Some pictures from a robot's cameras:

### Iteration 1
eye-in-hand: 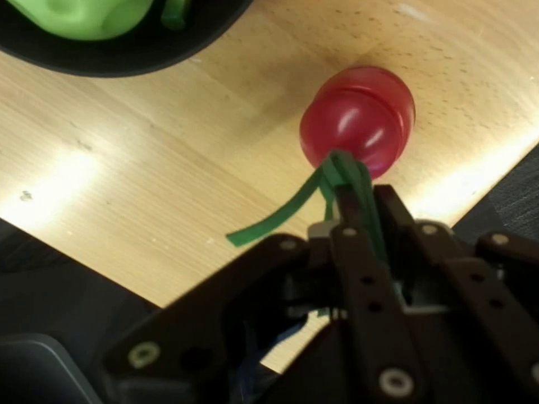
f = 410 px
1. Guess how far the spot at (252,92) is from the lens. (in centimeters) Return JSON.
{"estimate_cm": 23.1}
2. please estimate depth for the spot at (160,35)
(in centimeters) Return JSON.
{"estimate_cm": 19.2}
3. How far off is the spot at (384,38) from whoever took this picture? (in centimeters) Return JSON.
{"estimate_cm": 20.8}

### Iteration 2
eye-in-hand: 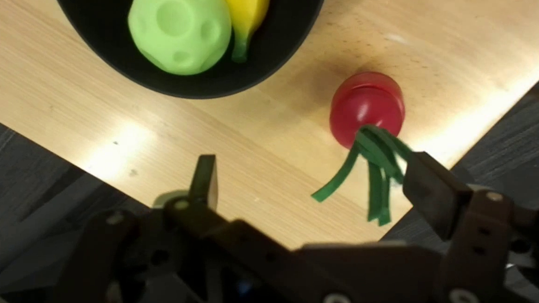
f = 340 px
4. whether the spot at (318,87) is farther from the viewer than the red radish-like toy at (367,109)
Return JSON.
{"estimate": true}
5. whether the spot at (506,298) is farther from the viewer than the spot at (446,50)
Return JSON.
{"estimate": false}

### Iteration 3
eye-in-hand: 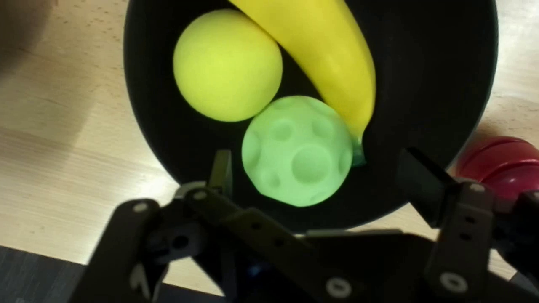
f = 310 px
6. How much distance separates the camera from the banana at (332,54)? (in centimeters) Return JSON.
{"estimate_cm": 15.5}
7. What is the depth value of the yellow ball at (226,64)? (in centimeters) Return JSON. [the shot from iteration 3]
{"estimate_cm": 14.4}
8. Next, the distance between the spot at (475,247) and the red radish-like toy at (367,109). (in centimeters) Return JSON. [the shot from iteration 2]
{"estimate_cm": 14.9}
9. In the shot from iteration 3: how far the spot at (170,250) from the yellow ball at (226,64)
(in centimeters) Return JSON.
{"estimate_cm": 8.6}
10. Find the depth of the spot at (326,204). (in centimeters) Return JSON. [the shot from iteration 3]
{"estimate_cm": 18.8}
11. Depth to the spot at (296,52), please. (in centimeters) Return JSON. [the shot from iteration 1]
{"estimate_cm": 21.8}
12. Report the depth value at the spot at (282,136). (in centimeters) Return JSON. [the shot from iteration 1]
{"estimate_cm": 24.0}
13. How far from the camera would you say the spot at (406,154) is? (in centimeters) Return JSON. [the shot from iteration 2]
{"estimate_cm": 17.3}
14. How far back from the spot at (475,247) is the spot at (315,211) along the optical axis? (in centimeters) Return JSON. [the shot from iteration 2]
{"estimate_cm": 23.5}
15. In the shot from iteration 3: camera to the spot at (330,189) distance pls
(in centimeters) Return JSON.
{"estimate_cm": 16.4}
